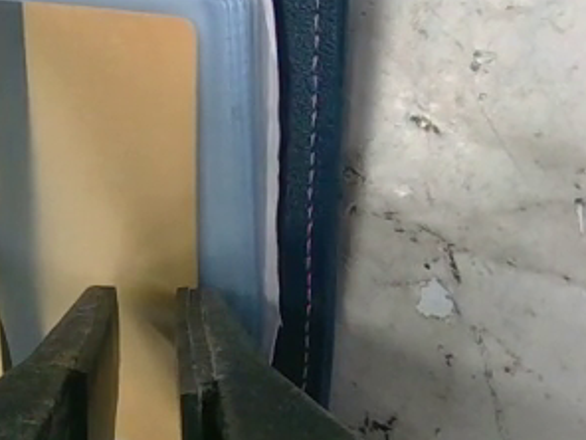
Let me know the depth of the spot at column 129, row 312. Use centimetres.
15.8 cm
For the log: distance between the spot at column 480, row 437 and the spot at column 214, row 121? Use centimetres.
6.4 cm
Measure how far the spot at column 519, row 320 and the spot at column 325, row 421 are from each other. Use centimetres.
5.1 cm
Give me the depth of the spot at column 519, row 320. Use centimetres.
13.0 cm
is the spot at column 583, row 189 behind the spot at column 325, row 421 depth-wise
Yes
